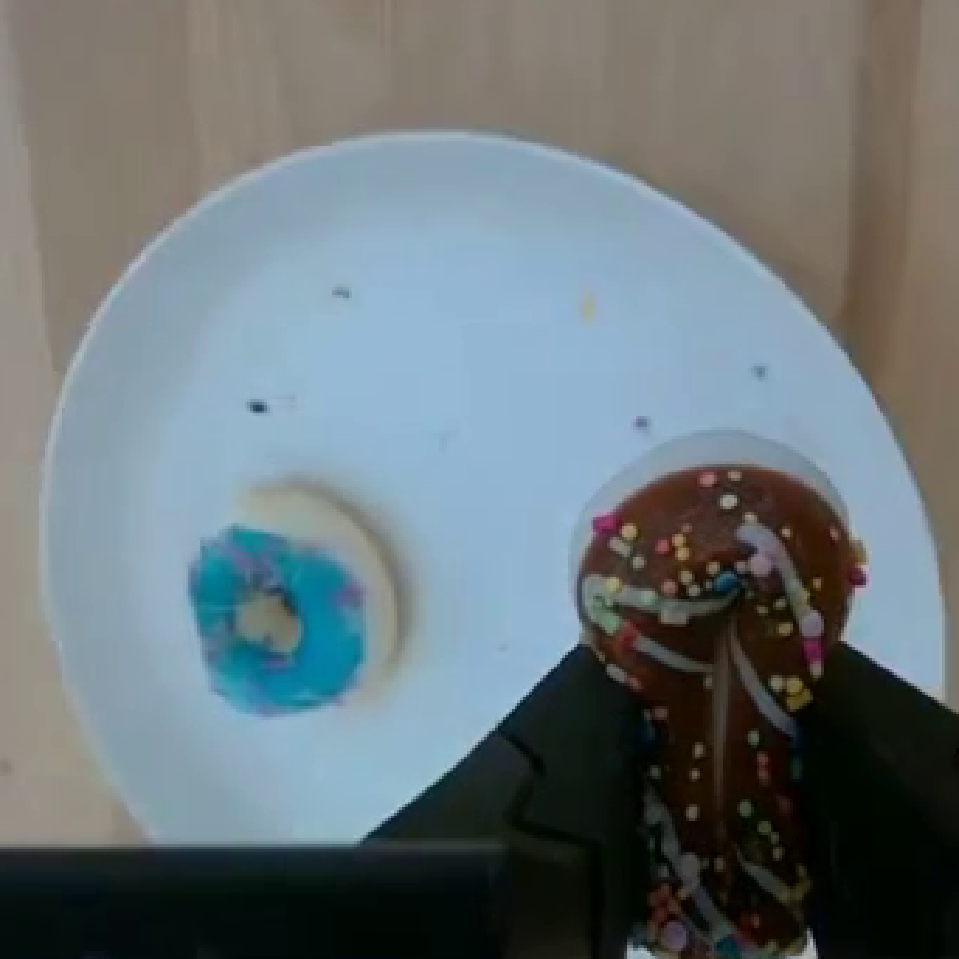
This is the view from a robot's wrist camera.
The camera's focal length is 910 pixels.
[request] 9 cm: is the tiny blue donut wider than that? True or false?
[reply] false
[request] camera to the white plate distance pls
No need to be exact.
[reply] The white plate sits about 18 cm away.
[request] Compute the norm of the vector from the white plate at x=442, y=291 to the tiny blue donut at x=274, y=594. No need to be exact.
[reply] 7 cm or so.
